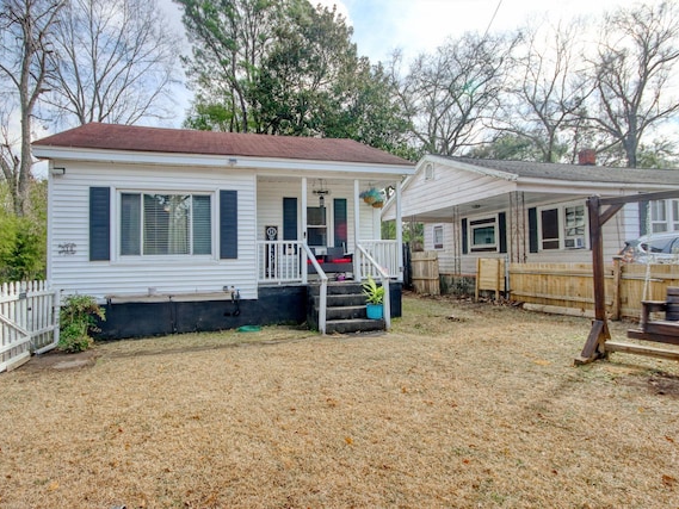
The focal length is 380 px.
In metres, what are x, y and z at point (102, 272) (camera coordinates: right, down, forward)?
(-4.40, 0.33, 7.08)

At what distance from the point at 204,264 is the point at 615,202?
683 cm

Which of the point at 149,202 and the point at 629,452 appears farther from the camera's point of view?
the point at 149,202

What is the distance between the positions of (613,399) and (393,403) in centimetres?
212

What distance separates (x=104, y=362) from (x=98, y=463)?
3.24m

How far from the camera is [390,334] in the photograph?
6881 mm

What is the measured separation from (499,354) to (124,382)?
193 inches

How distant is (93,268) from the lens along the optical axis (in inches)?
277

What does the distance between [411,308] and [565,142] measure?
2223 centimetres

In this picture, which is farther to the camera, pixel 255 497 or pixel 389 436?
pixel 389 436

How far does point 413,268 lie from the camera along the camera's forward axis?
14521mm

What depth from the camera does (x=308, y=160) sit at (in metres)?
7.94

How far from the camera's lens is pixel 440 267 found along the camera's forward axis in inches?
655

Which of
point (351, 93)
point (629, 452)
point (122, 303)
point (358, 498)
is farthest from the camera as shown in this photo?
point (351, 93)

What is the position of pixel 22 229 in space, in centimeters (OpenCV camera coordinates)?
(-886, -70, 1071)

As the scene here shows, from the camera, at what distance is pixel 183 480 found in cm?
244

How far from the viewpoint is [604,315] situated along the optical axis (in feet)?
15.9

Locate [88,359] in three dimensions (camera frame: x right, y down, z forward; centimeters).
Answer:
(-373, 157, 570)

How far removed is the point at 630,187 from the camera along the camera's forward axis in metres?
10.8

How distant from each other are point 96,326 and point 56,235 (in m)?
1.78

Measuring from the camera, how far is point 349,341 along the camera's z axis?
6.34 m

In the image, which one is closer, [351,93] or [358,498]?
[358,498]

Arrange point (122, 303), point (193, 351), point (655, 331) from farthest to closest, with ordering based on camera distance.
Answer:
point (122, 303) > point (193, 351) > point (655, 331)
